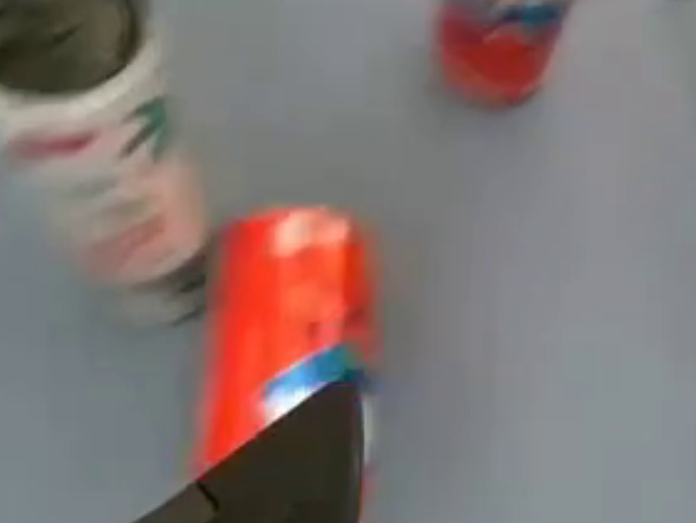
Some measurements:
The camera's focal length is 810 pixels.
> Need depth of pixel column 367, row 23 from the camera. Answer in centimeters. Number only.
45.1
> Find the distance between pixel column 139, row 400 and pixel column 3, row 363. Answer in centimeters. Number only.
5.8
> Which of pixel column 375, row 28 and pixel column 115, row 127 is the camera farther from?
pixel column 375, row 28
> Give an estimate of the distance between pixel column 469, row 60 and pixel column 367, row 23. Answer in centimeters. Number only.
7.4
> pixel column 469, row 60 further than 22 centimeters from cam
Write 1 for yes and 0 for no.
1
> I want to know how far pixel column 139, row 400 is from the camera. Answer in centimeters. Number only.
35.2
